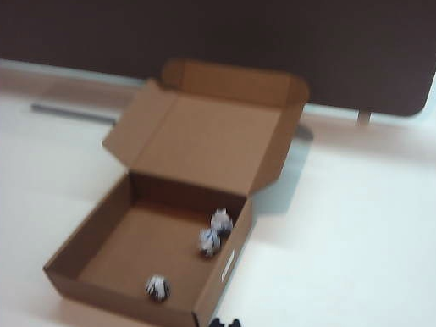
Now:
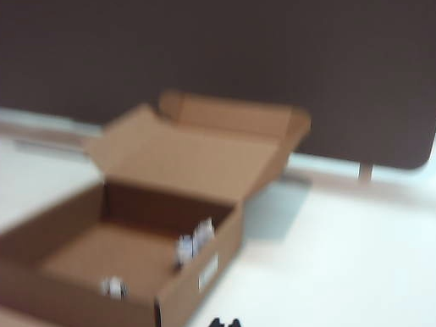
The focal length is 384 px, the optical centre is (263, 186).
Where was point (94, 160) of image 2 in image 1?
[115, 154]
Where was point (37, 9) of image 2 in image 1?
out of view
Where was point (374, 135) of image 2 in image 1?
[373, 86]
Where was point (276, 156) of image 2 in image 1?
[278, 132]
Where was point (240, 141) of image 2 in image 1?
[242, 111]
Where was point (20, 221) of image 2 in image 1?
[73, 232]
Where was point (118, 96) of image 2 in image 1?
[118, 50]
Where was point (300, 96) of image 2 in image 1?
[299, 50]
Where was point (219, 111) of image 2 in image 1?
[220, 77]
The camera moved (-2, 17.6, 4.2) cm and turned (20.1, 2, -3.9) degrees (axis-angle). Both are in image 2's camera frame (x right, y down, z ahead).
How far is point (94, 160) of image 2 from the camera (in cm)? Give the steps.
Match in image 1: (115, 154)
Lens distortion: small
Corrected for the turn = (115, 154) rotated by (-20.1, -2, 3.9) degrees = (93, 281)
Parallax in y = 281 - 160 = 121 px
Pixels from centre = 281 - 186 = 95 px
Depth = (focal length * move down - pixels from centre * move ahead) / parallax = (384 * 17.6 - 95 * 4.2) / 121 = (6758.4 - 399) / 121 = 6359.4 / 121 = 52.6 cm
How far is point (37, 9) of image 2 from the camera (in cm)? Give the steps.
Match in image 1: out of view, so can't triangulate
Depth by eye ≈ 78.2 cm
